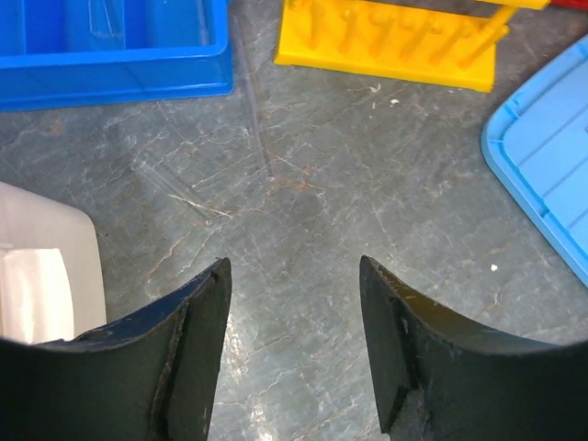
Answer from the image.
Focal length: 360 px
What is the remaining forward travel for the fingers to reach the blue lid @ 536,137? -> 0.231 meters
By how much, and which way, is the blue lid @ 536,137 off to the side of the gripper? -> right: 0.254 meters
